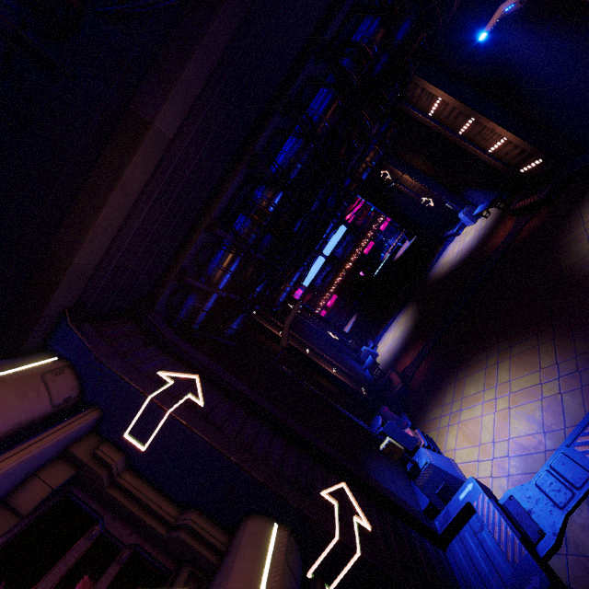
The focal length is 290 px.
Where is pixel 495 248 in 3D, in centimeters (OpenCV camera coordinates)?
(977, -226, 1431)

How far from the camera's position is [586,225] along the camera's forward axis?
939 cm

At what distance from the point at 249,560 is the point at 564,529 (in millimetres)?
5367

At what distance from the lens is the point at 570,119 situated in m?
11.0

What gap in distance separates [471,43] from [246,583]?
641 inches

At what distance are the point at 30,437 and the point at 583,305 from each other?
11.8 meters

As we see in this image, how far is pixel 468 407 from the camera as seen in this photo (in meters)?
9.10

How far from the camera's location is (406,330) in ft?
60.3

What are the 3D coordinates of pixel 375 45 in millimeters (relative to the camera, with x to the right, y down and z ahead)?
(2189, -6690, 7914)

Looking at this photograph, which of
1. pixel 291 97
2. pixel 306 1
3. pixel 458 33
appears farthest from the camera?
pixel 458 33

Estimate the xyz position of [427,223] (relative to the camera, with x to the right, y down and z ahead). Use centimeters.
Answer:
(1317, -707, 2917)

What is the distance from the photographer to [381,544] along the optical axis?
557 centimetres

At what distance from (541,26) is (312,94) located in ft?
24.6

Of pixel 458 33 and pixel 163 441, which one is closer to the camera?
pixel 163 441

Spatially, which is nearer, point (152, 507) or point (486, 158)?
point (152, 507)

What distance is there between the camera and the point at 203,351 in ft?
28.5

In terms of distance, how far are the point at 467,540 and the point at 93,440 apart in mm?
7745

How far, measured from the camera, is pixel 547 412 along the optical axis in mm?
6691

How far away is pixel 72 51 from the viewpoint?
473 centimetres

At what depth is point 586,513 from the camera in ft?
16.3

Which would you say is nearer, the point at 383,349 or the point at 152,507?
the point at 152,507

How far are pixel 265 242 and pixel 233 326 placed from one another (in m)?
3.00

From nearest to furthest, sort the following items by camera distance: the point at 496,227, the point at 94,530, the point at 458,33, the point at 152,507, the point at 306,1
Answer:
the point at 94,530 < the point at 152,507 < the point at 306,1 < the point at 458,33 < the point at 496,227
